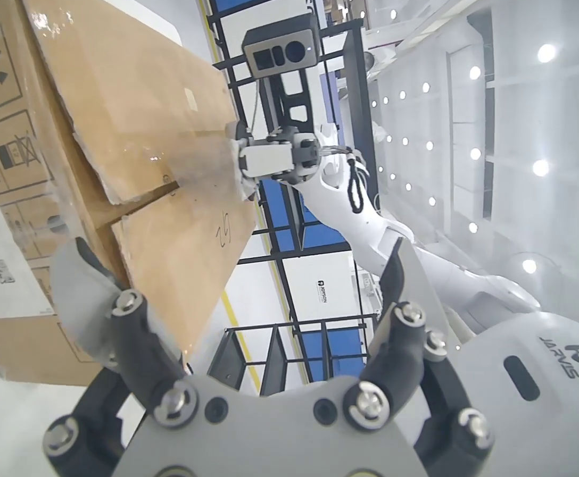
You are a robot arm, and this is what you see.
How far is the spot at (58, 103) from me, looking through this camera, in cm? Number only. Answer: 10.3
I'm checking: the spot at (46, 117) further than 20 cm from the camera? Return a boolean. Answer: false
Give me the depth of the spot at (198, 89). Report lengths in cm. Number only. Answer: 25.4
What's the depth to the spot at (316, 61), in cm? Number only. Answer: 21.8
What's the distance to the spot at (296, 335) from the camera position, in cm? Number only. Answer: 378.1
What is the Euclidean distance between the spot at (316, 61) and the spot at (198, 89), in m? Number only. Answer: 0.126
